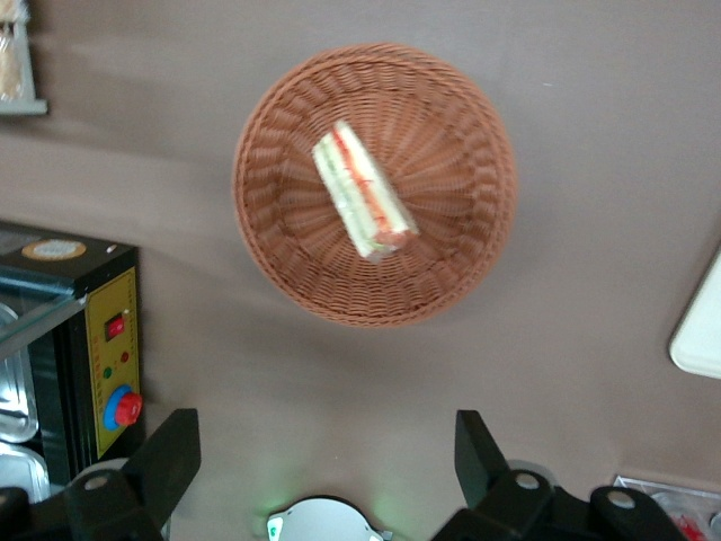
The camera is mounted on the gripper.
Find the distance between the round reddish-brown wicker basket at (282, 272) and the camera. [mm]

502

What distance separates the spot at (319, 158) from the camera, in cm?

45.2

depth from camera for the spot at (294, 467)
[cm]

66.6

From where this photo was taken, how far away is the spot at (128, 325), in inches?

21.9

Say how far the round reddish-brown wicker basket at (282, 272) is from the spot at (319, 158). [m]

0.136

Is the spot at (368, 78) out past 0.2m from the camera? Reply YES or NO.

YES

